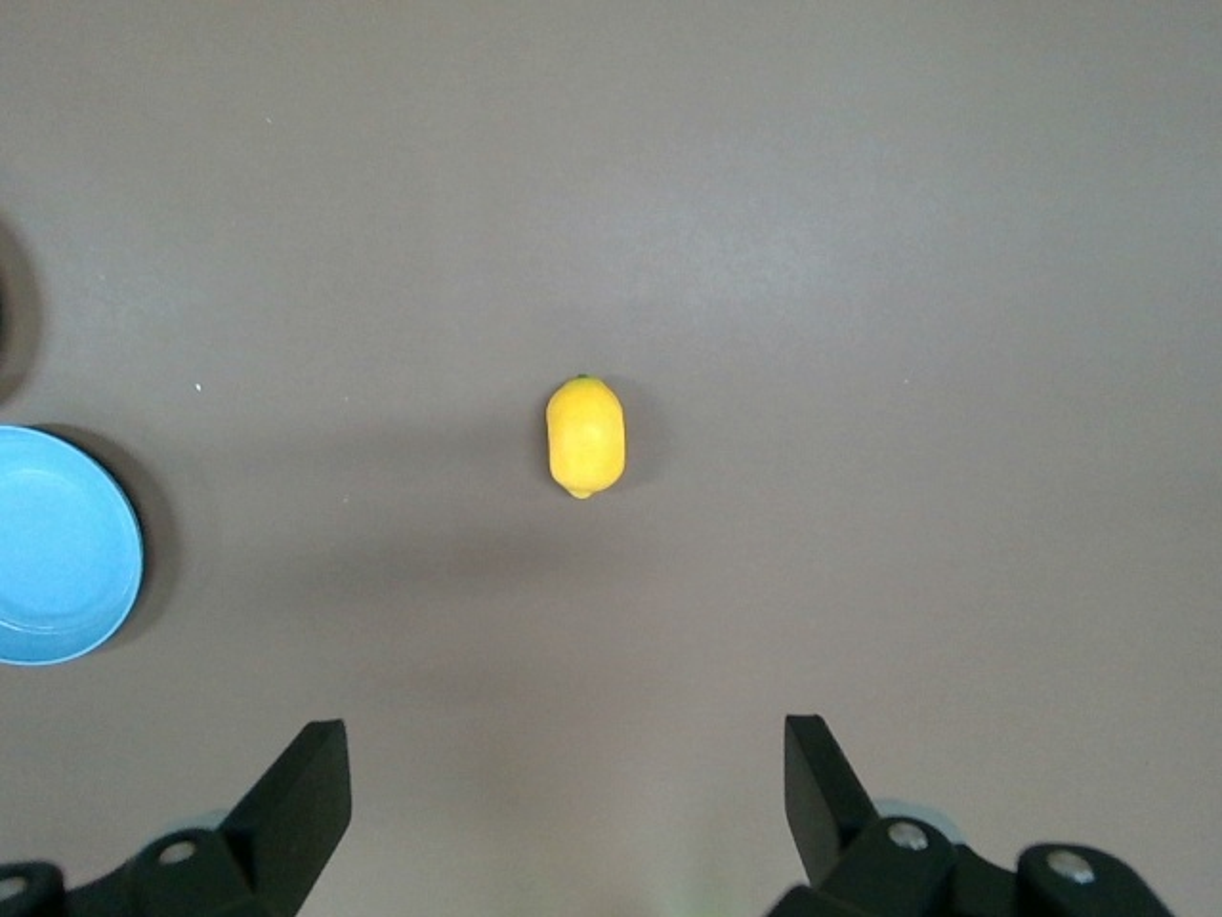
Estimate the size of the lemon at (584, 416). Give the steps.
Real span ≈ 8.8 cm
Edge pixels: (581, 375), (591, 493)
Span in pixels = √((591 − 581)² + (493 − 375)²) = 118 px
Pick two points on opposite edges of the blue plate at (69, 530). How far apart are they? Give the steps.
Real span ≈ 17.7 cm
Edge pixels: (71, 446), (71, 658)
Span in pixels = 658 − 446 = 212 px
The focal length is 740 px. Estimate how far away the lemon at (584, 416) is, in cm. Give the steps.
Depth = focal length × real span / span in pixels = 740 × 8.8 / 118 = 55.2 cm
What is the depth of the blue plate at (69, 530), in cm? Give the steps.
Depth = focal length × real span / span in pixels = 740 × 17.7 / 212 = 61.8 cm
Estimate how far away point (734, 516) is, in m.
0.599
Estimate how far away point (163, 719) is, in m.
0.639
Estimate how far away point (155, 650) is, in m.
0.626
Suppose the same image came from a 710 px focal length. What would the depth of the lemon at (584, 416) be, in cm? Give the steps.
Depth = focal length × real span / span in pixels = 710 × 8.8 / 118 = 52.9 cm
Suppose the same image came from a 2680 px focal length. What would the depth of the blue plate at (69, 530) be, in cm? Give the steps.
Depth = focal length × real span / span in pixels = 2680 × 17.7 / 212 = 223.8 cm
